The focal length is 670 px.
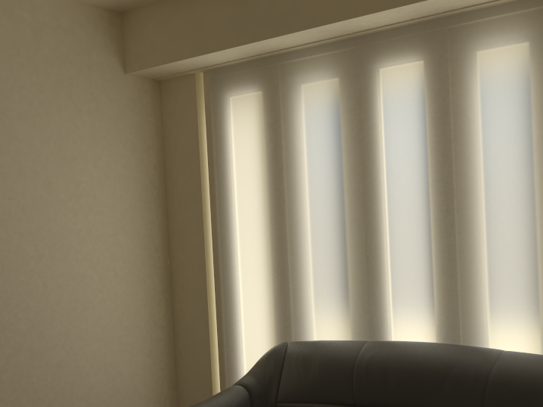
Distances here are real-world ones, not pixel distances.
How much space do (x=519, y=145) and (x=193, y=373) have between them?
2.69 meters

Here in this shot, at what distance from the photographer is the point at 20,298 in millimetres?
3874

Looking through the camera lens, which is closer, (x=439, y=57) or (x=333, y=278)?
(x=439, y=57)

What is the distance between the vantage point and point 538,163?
3.17m

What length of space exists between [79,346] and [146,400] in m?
0.68

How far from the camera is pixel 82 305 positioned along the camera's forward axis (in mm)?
4191

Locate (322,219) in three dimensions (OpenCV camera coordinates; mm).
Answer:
(302, 96, 3950)

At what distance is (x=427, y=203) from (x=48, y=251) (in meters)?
2.22

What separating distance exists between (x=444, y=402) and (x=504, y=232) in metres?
0.90

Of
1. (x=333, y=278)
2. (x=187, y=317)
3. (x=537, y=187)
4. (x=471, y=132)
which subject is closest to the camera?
(x=537, y=187)

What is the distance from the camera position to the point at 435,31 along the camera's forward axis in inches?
138

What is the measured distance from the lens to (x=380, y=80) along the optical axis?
3707 millimetres

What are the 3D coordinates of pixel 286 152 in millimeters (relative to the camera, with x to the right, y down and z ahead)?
(92, -309, 4108)

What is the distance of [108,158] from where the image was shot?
14.5 feet

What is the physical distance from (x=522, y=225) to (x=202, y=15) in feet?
7.38

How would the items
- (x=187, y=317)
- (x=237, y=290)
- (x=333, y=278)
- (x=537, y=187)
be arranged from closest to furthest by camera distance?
(x=537, y=187) → (x=333, y=278) → (x=237, y=290) → (x=187, y=317)

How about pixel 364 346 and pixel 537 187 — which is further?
pixel 364 346

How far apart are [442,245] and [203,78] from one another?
2.01 m

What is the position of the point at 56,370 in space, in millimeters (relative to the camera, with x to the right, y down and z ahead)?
(-1271, 989, 4021)

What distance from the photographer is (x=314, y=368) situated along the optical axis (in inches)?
139

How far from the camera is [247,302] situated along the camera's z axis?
170 inches

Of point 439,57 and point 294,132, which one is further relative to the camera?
point 294,132

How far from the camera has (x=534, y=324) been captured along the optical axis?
10.4 feet
